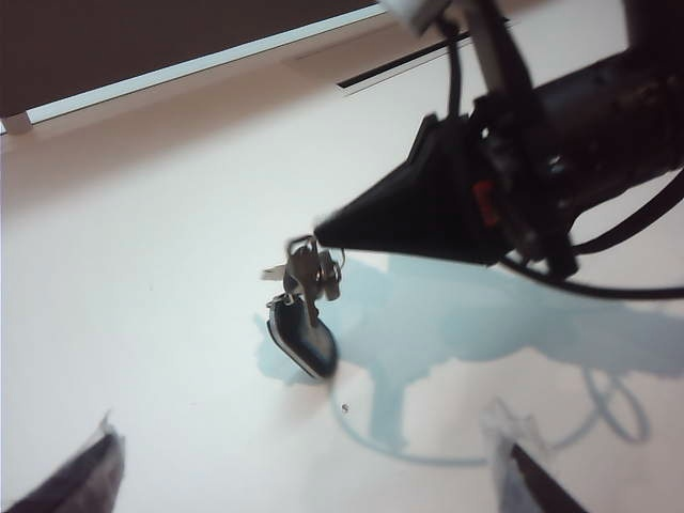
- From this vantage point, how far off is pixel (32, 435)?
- 11.0 inches
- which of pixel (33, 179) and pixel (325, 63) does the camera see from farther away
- pixel (325, 63)
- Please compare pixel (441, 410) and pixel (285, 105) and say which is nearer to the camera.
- pixel (441, 410)
